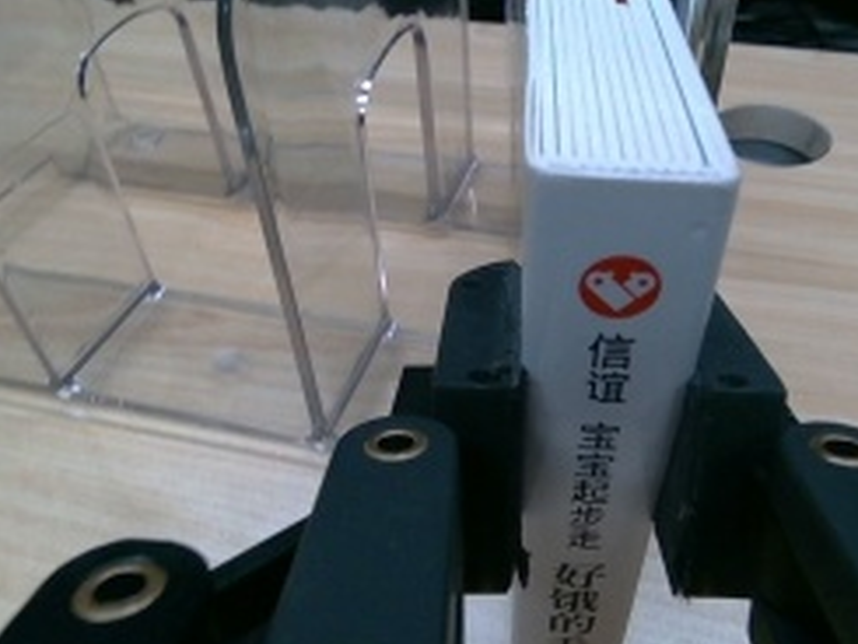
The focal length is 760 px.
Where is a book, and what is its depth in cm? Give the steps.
Location: (614, 236)
Edges: (524, 303), (710, 306)
Size in the image = √((710 - 524)² + (306 - 303)²) = 186 px
True size ≈ 1.7 cm
Depth = focal length × true size / size in the image = 760 × 1.7 / 186 = 6.9 cm
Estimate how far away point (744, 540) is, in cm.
7.9
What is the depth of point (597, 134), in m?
0.066
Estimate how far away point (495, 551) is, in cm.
8.2
